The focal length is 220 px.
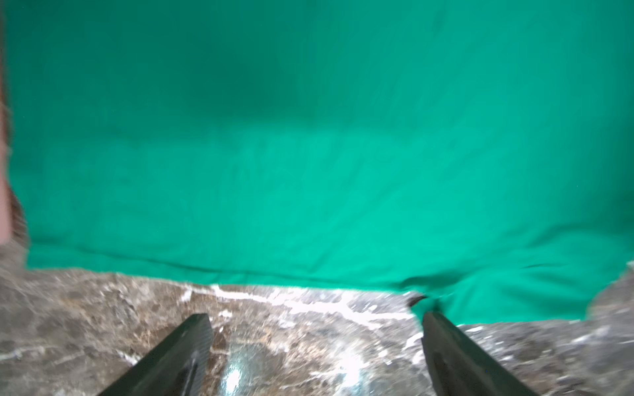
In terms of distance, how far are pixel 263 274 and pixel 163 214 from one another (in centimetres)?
10.3

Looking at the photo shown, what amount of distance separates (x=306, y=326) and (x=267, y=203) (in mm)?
133

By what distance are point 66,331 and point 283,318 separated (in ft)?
0.69

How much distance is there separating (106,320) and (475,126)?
0.39 m

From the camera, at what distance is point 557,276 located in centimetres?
24.7

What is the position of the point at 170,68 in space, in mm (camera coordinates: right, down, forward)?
(-113, -95, 173)

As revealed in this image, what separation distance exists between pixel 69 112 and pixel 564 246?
47.8 cm

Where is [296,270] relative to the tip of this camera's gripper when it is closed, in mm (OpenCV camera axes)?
(-19, 16, 124)

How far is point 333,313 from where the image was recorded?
0.24 metres

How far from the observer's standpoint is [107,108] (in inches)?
6.91

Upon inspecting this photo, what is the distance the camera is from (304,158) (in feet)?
0.64

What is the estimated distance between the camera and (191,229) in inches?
7.95

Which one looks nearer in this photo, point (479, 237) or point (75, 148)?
point (75, 148)

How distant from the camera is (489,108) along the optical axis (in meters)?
0.20

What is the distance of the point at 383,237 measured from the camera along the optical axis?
0.716 ft

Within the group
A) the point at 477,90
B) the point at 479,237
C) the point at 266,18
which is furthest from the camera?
the point at 479,237

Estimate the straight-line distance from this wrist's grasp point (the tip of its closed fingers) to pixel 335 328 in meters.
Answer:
0.17

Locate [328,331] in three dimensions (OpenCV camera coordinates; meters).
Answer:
(0.015, 0.135, 0.241)

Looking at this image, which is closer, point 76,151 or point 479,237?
point 76,151

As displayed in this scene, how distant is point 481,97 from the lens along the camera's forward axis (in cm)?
19.4

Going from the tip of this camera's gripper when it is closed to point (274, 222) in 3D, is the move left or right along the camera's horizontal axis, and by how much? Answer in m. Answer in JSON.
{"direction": "left", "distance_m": 0.037}

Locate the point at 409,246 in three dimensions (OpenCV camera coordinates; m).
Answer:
(0.095, 0.045, 0.222)

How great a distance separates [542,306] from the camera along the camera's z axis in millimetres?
254

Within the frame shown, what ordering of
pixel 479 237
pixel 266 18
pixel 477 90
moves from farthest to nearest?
pixel 479 237, pixel 477 90, pixel 266 18

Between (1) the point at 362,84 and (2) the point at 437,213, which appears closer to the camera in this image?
(1) the point at 362,84

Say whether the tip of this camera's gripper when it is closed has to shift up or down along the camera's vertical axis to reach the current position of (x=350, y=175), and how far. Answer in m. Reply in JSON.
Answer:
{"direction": "up", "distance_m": 0.070}

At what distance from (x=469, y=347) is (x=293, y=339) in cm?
20.8
